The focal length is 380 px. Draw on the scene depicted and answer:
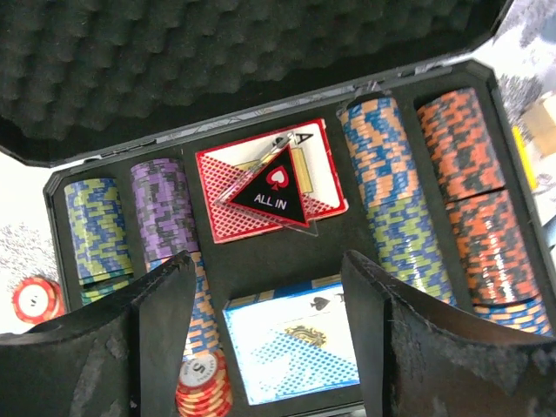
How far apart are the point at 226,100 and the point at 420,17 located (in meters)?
0.137

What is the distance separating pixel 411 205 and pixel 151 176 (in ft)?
0.560

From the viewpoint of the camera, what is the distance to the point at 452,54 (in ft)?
0.831

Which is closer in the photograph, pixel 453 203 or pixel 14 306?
pixel 453 203

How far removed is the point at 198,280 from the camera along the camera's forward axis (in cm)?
25.0

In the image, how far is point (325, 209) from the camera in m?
0.246

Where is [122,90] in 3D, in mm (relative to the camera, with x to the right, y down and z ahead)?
(-102, -77, 244)

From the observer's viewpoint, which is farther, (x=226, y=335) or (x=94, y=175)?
(x=94, y=175)

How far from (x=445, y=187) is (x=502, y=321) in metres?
0.088

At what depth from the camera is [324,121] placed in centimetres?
25.9

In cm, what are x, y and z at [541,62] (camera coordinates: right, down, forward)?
(20.8, -11.5, 30.0)

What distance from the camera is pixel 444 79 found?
25.7cm

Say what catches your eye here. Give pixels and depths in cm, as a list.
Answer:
- chip rows [389,199]: 23.8 cm
- open briefcase [202,60]: 23.8 cm
- red deck [219,205]: 25.1 cm
- blue deck [293,348]: 23.6 cm

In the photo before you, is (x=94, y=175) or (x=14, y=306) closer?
(x=94, y=175)

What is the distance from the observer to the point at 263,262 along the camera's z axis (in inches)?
10.04

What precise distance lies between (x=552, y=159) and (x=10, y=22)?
0.370m

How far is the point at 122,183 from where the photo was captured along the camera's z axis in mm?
270

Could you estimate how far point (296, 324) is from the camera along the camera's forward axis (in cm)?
23.5
